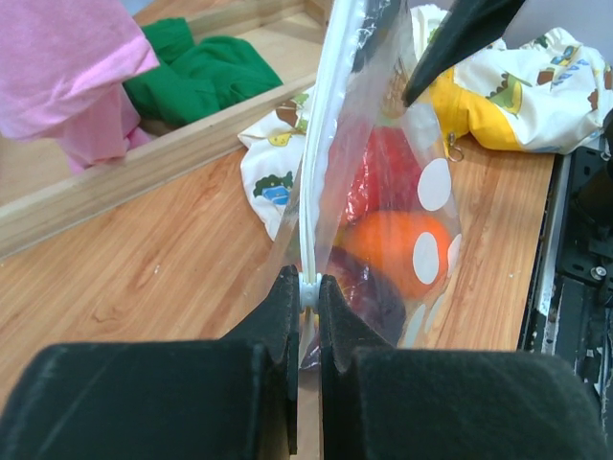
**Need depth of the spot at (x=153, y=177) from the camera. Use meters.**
0.43m

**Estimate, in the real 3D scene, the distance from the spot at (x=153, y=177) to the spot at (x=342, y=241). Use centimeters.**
33cm

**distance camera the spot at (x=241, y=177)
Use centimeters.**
45cm

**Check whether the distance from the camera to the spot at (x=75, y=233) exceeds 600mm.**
no

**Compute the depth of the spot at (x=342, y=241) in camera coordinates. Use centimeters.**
18cm

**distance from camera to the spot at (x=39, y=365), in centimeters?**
3cm

